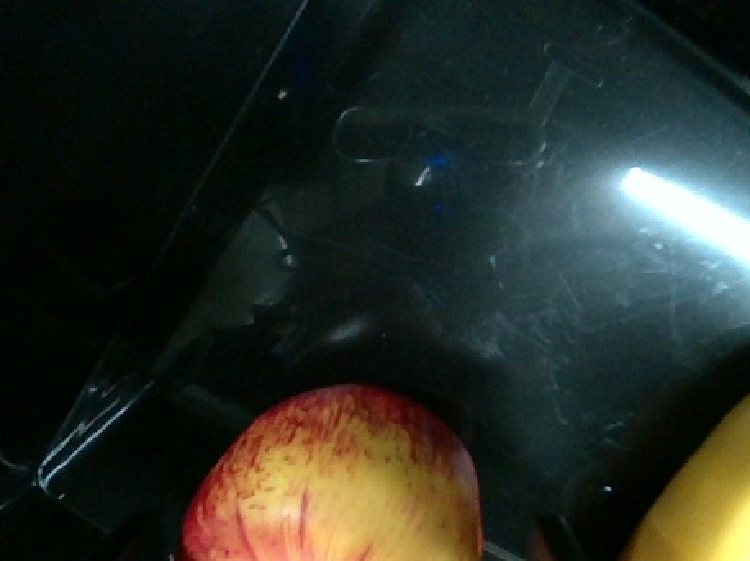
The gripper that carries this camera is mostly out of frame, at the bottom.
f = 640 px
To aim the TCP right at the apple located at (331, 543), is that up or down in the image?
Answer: up
